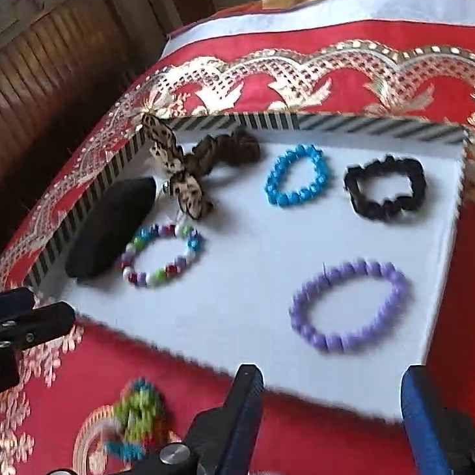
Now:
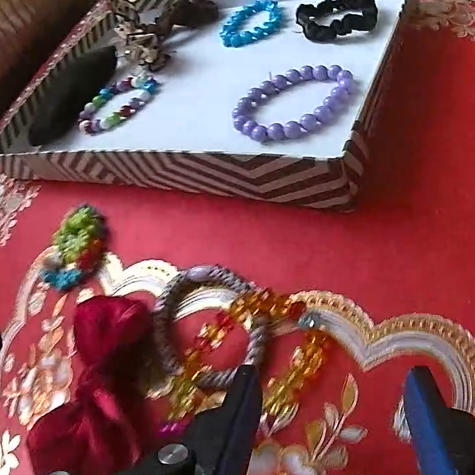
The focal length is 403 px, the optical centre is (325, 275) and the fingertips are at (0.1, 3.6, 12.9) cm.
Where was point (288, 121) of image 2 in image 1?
[346, 333]
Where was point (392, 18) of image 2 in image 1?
[439, 192]
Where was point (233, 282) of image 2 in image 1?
out of view
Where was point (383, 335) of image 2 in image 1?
out of view
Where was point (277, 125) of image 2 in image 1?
[335, 337]
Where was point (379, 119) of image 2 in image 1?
[431, 339]
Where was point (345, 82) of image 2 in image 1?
[398, 288]
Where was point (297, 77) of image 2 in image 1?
[350, 271]
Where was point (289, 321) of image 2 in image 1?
out of view
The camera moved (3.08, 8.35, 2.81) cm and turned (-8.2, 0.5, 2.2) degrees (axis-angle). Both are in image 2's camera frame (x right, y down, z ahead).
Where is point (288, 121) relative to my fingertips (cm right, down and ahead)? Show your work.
In image 1: (346, 333)
Lens distortion: small
With the camera's turn undone = (346, 333) rotated by (8.2, -0.5, -2.2) degrees = (343, 274)
Disparity in y = 274 − 121 = 153 px
Pixels from centre = 274 − 275 = -1 px
Depth = (focal length × move down − pixels from centre × move ahead) ÷ disparity = (403 × 8.35 − (-1) × 2.81) ÷ 153 = (3365.05 − (-2.81)) ÷ 153 = 3367.86 ÷ 153 = 22.0 cm
Right of the camera ≈ -2.1 cm
Down from the camera ≈ -8.9 cm
From the fingertips = (right, down, depth) − fingertips = (-2.1, -8.9, 22.0) − (0.1, 3.6, 12.9) = (-2.2, -12.5, 9.1) cm
Between the fingers? no
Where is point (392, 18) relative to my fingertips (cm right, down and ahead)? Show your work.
In image 1: (439, 192)
Lens distortion: too large to triangulate
Depth ≈ 25.2 cm
Right of the camera ≈ 4.9 cm
Down from the camera ≈ -19.1 cm
From the fingertips = (right, down, depth) − fingertips = (4.9, -19.1, 25.2) − (0.1, 3.6, 12.9) = (4.8, -22.7, 12.3) cm
Between the fingers? no
